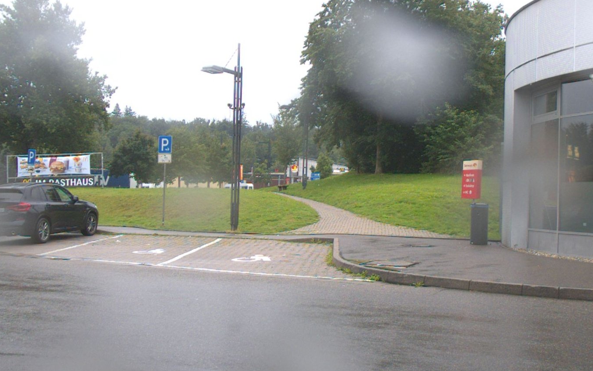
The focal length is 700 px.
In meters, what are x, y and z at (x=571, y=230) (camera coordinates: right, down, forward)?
(5.90, 0.92, 15.12)

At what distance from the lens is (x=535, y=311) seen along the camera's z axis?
8.95 m

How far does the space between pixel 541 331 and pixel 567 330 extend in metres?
0.28

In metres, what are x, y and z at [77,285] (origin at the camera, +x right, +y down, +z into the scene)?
(-3.50, 1.52, 11.29)

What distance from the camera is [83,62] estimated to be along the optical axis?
5580 centimetres

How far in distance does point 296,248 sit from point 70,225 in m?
7.81

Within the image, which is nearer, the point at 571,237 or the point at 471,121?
the point at 571,237

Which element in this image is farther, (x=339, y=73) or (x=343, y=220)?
(x=339, y=73)

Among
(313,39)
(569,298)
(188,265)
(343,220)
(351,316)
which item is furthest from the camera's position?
(313,39)

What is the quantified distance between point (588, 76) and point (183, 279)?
30.4 ft

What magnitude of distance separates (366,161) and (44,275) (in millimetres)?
38933

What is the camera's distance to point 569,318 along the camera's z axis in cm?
851

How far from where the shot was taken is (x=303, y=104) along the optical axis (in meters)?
44.0

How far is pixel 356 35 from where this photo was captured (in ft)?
159

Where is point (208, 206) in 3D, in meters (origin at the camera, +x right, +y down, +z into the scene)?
(-3.48, 0.80, 27.80)

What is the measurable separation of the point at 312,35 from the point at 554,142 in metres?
28.8

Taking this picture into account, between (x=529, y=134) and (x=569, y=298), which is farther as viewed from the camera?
(x=529, y=134)

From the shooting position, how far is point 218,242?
19.5 meters

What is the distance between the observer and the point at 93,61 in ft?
206

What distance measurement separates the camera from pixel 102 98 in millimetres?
54544

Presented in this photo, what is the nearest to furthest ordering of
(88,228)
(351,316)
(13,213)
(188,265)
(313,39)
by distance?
(351,316) < (188,265) < (13,213) < (88,228) < (313,39)

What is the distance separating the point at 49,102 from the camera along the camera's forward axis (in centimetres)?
5875

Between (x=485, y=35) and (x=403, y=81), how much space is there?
21.6 feet
